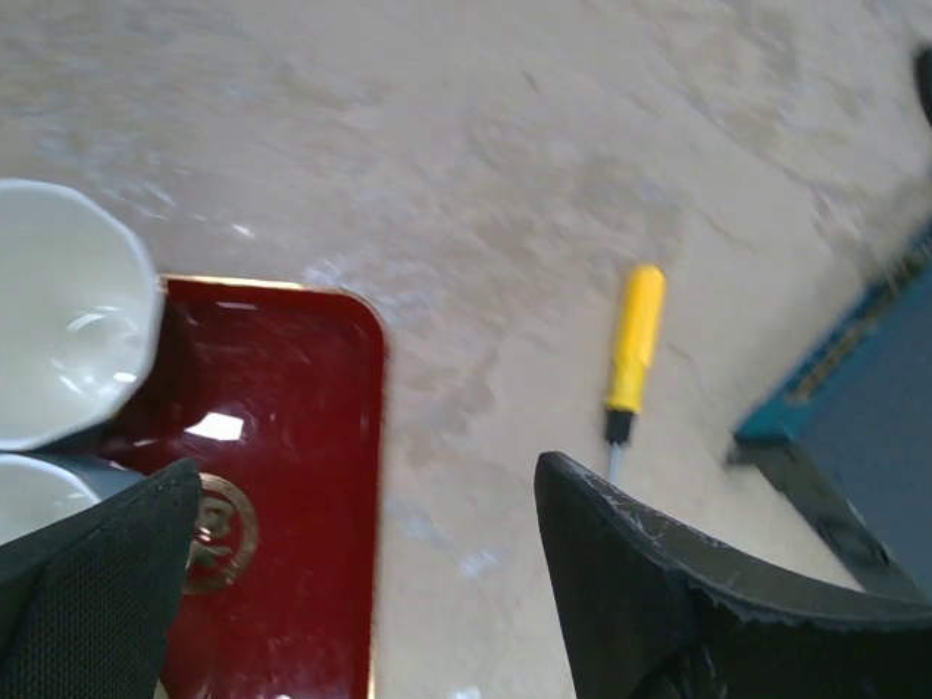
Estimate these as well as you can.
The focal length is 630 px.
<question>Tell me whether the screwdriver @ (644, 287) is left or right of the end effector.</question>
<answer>right</answer>
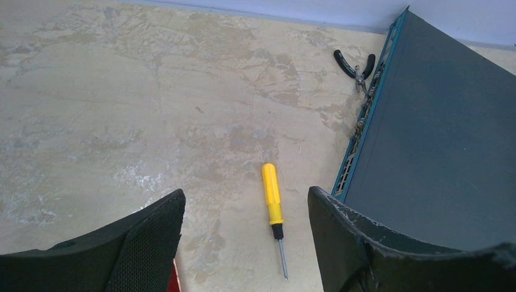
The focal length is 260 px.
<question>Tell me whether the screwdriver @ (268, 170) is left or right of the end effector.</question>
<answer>right</answer>
